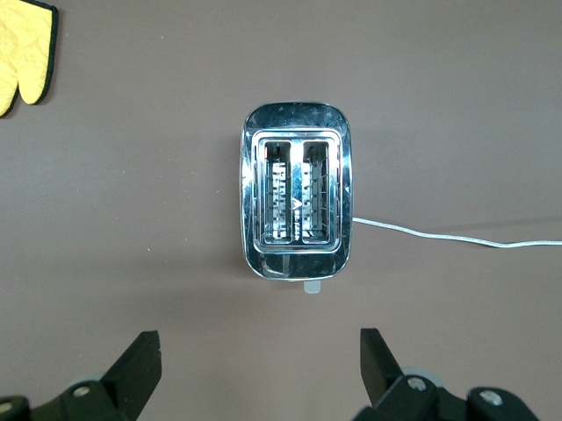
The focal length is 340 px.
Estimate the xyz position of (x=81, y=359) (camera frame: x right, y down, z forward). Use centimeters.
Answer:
(-39.3, 28.7, 65.5)

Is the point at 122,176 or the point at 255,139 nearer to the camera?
the point at 255,139

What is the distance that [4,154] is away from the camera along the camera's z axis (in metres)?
0.633

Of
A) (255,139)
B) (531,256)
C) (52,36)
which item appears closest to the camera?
(255,139)

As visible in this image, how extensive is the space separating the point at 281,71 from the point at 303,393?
625 millimetres

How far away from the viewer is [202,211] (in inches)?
25.45

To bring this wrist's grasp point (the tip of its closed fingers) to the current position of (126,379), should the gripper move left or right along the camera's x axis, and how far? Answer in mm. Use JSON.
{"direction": "left", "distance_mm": 44}

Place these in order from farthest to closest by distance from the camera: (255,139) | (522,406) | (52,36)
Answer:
1. (52,36)
2. (255,139)
3. (522,406)

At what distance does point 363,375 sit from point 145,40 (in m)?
0.687

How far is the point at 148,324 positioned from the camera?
65.5cm

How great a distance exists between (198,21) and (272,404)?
0.752 metres

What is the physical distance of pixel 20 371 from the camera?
65.3 cm

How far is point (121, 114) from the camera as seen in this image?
0.636 m

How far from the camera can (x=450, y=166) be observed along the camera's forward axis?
2.129 feet

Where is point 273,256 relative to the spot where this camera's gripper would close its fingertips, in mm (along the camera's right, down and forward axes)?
(-2, 2, 307)

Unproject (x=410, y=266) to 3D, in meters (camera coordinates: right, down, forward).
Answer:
(0.247, 0.105, 0.656)

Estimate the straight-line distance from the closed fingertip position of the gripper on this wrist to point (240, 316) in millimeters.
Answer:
518

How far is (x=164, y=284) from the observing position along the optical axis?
0.651 meters

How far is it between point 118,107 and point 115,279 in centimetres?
32.7

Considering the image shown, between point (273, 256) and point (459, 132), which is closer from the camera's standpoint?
point (273, 256)

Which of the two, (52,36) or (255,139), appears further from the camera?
(52,36)

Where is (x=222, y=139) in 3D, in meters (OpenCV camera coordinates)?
(-0.114, -0.136, 0.641)

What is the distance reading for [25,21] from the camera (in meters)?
0.613

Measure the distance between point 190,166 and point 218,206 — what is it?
0.092 m

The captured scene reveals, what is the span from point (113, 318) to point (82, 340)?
7.6cm

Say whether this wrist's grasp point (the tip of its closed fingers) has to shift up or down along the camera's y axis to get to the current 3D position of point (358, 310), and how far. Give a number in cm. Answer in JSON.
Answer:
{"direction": "down", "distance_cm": 13.1}

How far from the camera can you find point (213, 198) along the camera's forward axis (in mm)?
646
